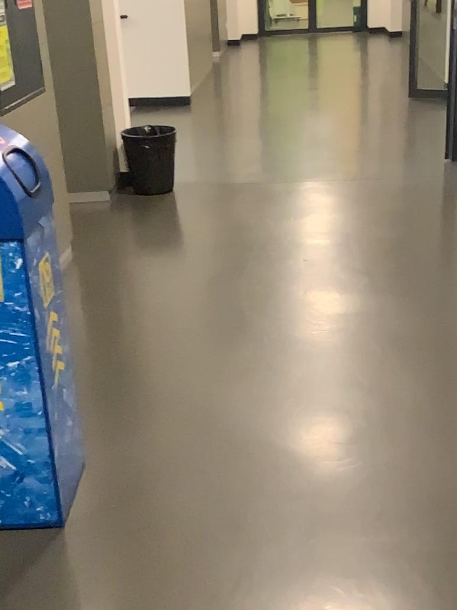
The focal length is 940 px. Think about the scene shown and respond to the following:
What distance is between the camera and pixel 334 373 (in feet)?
11.5

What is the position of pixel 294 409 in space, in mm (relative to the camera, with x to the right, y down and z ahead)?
(231, 364, 3276)

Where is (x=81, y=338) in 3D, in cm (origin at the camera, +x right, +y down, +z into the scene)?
(-62, 14, 400)

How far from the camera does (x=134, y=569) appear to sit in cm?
246

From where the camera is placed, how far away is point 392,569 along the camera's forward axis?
239 cm

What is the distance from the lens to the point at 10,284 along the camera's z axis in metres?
2.47

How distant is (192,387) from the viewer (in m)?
3.50

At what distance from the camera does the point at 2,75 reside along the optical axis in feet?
13.6

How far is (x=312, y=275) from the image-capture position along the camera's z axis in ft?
15.0

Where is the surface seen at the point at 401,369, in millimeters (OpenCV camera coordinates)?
(648, 241, 3523)

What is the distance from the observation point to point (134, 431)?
3199 millimetres

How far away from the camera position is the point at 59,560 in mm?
2515
